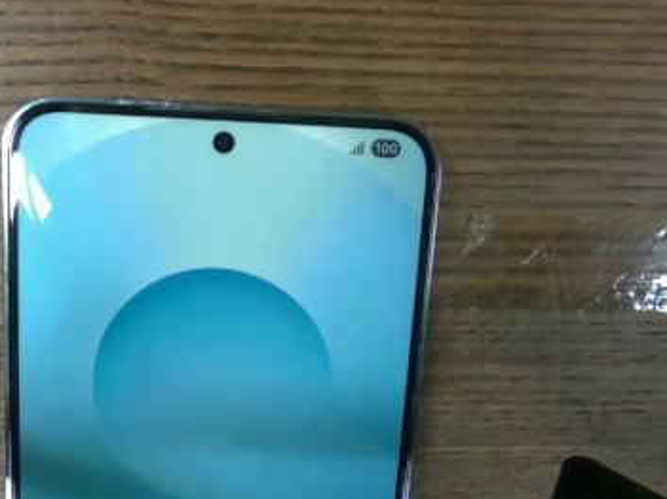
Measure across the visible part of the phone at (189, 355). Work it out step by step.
Real span ~ 7.4 cm
Opposite edges: (6, 355), (420, 355)
Apparent span = 420 - 6 = 414 px
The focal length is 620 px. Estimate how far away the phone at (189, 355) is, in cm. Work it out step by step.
Distance = focal length * real span / apparent span = 620 * 7.4 / 414 = 11.1 cm
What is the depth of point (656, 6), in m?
0.107
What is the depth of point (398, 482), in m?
0.115
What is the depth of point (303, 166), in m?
0.104
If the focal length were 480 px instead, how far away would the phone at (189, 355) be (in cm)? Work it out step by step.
Distance = focal length * real span / apparent span = 480 * 7.4 / 414 = 8.6 cm
